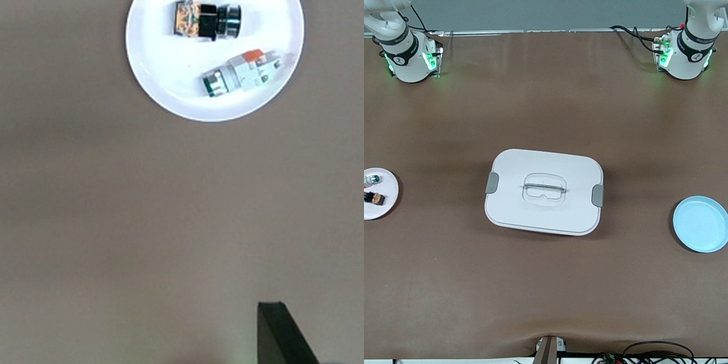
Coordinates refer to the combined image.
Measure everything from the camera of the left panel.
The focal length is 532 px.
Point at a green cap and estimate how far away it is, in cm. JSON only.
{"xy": [242, 74], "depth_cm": 55.1}
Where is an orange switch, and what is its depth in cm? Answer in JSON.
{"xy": [204, 21], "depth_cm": 52.9}
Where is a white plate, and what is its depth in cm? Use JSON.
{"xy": [152, 58], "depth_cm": 56.7}
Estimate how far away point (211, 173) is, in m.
0.615
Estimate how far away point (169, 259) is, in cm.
65.1
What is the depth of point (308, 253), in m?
0.648
